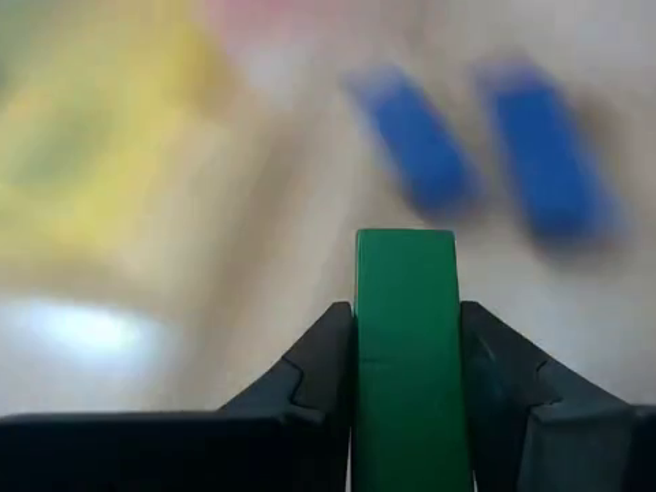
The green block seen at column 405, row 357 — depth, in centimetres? 8.8 centimetres
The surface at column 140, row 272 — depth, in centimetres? 22.1 centimetres
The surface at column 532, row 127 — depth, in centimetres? 15.7 centimetres
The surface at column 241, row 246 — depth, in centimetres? 20.4 centimetres
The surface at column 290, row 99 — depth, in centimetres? 24.9 centimetres
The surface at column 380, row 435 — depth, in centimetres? 8.3 centimetres
